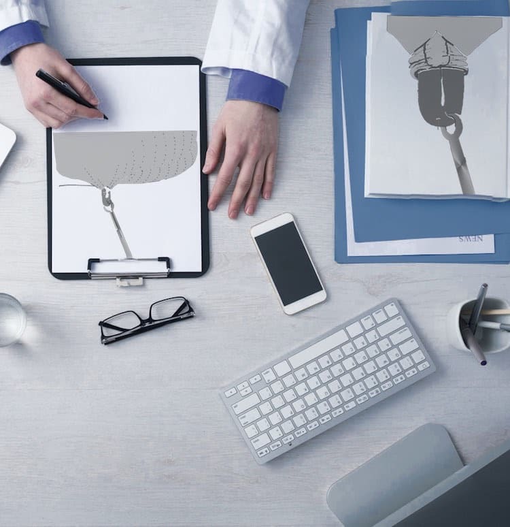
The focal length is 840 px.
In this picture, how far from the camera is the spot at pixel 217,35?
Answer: 1171 mm
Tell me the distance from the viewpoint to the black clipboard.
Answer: 1184 mm
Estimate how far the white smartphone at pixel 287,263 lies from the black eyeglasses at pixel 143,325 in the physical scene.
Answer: 220 mm
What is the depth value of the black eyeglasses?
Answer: 1169 mm
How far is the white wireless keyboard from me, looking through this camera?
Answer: 1171 mm
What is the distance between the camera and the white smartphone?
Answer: 1186 mm
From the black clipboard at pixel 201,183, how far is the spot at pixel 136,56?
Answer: 203 mm
